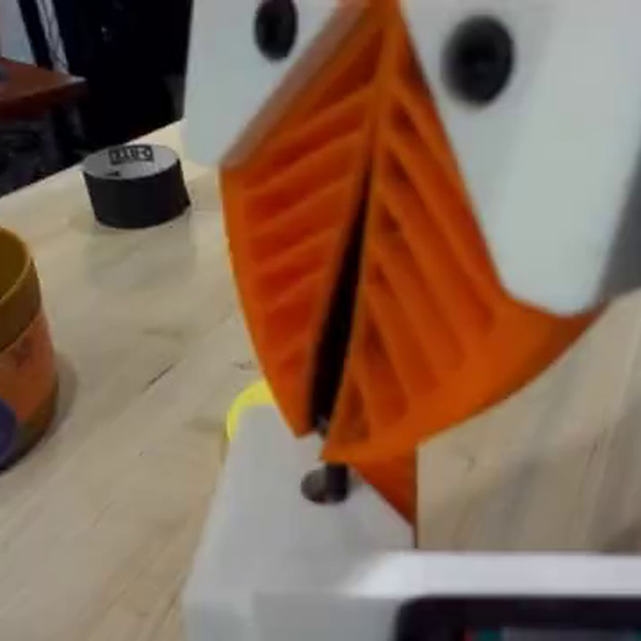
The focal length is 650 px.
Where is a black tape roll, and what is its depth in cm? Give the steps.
Location: (136, 184)
Endpoints: (89, 197), (182, 173)
Span in the image = sqrt((182 - 89)**2 + (197 - 173)**2) = 96 px
Real span ~ 8.3 cm
Depth = focal length * real span / span in the image = 650 * 8.3 / 96 = 56.2 cm
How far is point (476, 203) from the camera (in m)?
0.098
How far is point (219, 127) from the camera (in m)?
0.135
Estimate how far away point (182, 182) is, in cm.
61.5
